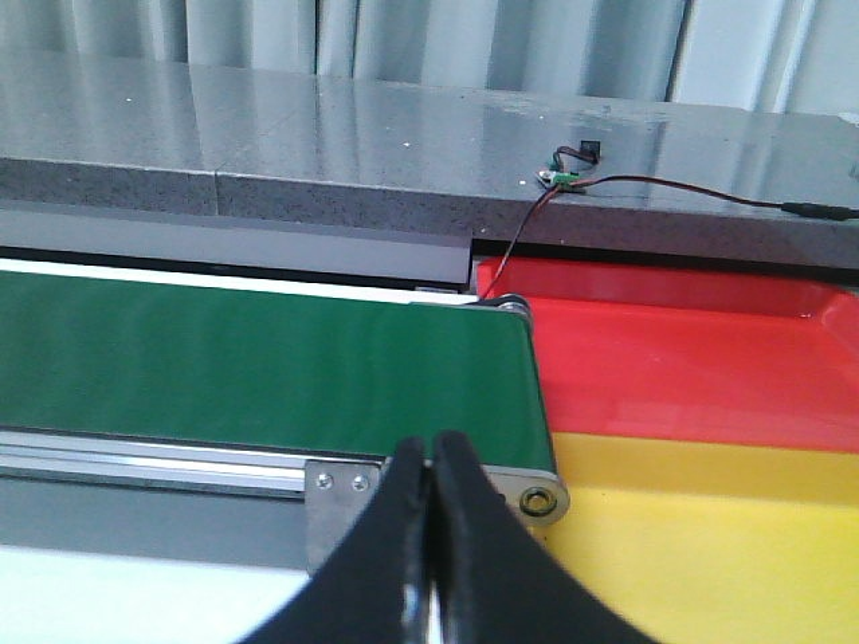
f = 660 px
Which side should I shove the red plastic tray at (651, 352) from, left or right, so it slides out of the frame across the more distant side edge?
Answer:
right
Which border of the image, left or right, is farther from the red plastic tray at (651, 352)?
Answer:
left
